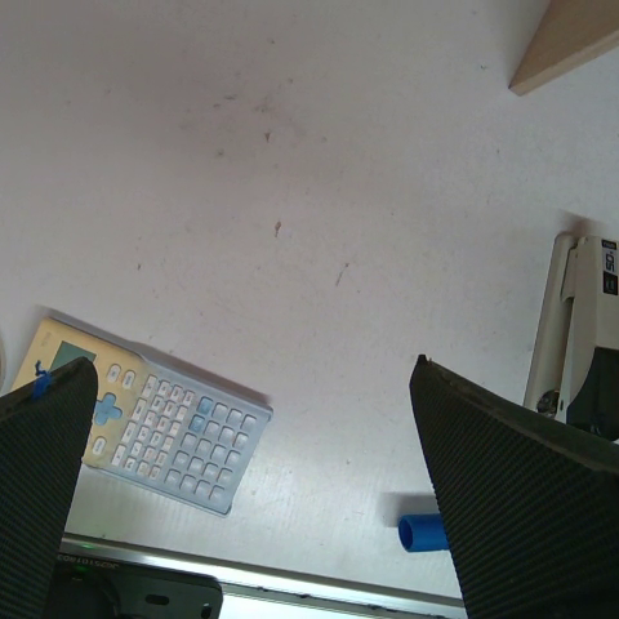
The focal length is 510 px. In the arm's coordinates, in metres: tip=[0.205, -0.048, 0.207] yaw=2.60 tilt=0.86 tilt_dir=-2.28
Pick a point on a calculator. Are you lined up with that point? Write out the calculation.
Calculator: at (156, 418)
Where the gripper would land if lowered straight down: (199, 326)
Error right in the image ≈ -0.030 m
Error up in the image ≈ -0.059 m
Image right, in the arm's axes = (cos(yaw), sin(yaw)) = (cos(2.60), sin(2.60)) = (-0.857, 0.516)
Image up, in the arm's axes = (-sin(yaw), cos(yaw)) = (-0.516, -0.857)
Move = error right × image right + error up × image up = -0.030 × (-0.857, 0.516) + (-0.059) × (-0.516, -0.857) = (0.056, 0.035) m
Goal = tip + move = (0.205, -0.048) + (0.056, 0.035) = (0.261, -0.013) m
Length of the move = √(0.056² + 0.035²) = 0.066 m
Lined up (within 0.02 m)? 0.066 ≥ 0.02, so no
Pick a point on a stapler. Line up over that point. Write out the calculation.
Stapler: at (580, 341)
Where the gripper would land if lowered straight down: (199, 326)
Error right in the image ≈ 0.263 m
Error up in the image ≈ -0.012 m
Image right, in the arm's axes = (cos(yaw), sin(yaw)) = (cos(2.60), sin(2.60)) = (-0.857, 0.516)
Image up, in the arm's axes = (-sin(yaw), cos(yaw)) = (-0.516, -0.857)
Move = error right × image right + error up × image up = 0.263 × (-0.857, 0.516) + (-0.012) × (-0.516, -0.857) = (-0.219, 0.146) m
Goal = tip + move = (0.205, -0.048) + (-0.219, 0.146) = (-0.014, 0.098) m
Length of the move = √((-0.219)² + 0.146²) = 0.263 m
Lined up to begin with (within 0.02 m)? 0.263 ≥ 0.02, so no
